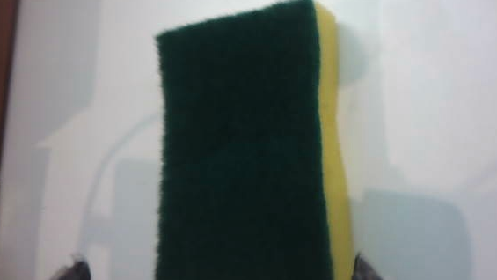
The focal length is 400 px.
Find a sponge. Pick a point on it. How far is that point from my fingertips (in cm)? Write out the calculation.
Where the fingertips would meet: at (223, 262), depth ~ 9.6 cm
Sponge: at (248, 161), depth ~ 14.7 cm
Ahead = object depth - fingertip depth = 14.7 - 9.6 = 5.1 cm
Right of the fingertips ~ 0.4 cm
Down from the fingertips ~ -1.7 cm
Straight-line distance = sqrt(ahead**2 + right**2 + down**2) = sqrt(5.1**2 + 0.4**2 + (-1.7)**2) = 5.4 cm
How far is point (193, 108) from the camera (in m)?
0.16
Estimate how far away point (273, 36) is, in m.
0.15
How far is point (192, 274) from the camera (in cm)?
15.0
